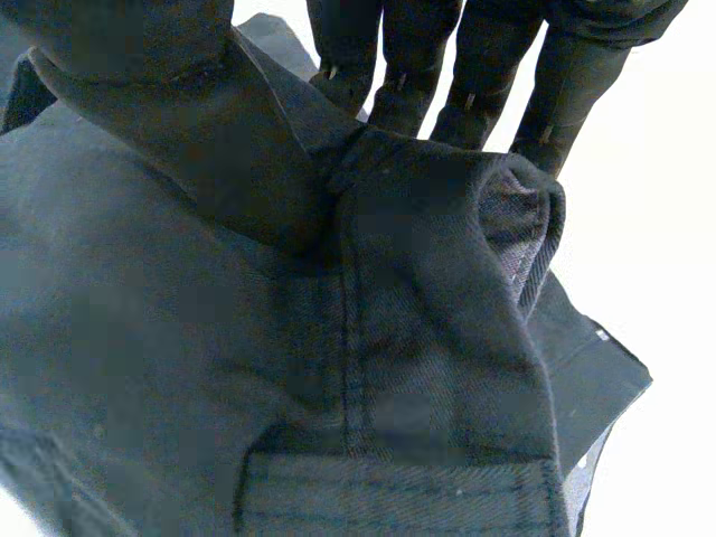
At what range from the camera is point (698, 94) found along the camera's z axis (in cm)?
48.3

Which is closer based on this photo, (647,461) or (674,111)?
(647,461)

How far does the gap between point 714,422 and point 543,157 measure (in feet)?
1.53

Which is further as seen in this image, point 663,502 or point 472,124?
point 663,502

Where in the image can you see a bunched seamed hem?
(448, 225)

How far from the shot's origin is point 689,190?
512 mm

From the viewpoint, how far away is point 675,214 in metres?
0.53

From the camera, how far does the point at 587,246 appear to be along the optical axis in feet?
1.75

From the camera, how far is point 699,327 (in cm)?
52.0

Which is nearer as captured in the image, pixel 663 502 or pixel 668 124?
pixel 663 502

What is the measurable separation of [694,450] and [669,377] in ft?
0.23

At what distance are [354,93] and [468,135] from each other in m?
0.04

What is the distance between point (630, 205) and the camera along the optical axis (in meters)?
0.55

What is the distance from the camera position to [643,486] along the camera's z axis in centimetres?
35.7

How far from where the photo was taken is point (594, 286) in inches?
19.02

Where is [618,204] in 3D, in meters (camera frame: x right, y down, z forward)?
(0.337, -0.077, 0.558)

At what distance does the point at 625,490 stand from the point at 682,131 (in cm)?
39.9

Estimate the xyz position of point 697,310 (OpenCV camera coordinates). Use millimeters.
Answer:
(426, 57, 541)
